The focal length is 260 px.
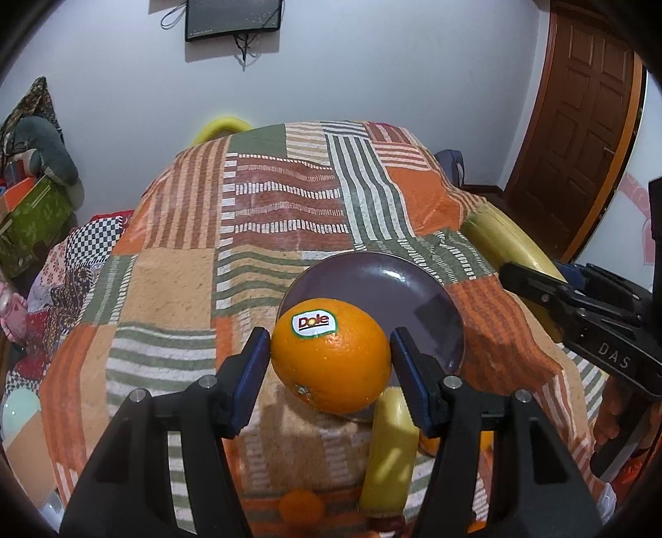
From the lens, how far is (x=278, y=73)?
87.2cm

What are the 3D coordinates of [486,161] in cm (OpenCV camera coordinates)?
(122.2, -83.5, 161.1)

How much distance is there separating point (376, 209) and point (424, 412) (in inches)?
14.63

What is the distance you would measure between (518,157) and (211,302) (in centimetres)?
230.1

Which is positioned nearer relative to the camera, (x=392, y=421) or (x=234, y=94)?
(x=392, y=421)

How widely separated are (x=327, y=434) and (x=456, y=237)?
14.42 inches

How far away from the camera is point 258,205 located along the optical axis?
0.362 m

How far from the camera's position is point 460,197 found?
1.450 ft

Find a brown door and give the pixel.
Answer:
(579, 136)

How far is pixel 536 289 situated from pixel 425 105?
4.866ft

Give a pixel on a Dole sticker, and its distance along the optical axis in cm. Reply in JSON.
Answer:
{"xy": [314, 323], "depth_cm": 10.0}

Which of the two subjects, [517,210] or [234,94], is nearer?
[234,94]

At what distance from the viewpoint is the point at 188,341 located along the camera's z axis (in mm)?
234

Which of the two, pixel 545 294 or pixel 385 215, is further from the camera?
pixel 385 215

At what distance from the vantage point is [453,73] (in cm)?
103.8

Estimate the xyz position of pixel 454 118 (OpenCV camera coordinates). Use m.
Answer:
(0.773, -0.938, 1.273)

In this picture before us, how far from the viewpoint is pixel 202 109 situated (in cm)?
86.9

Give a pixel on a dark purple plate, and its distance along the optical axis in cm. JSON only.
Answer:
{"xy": [397, 294], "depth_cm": 27.9}

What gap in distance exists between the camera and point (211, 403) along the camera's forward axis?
0.065 meters

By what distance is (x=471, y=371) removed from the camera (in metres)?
0.216
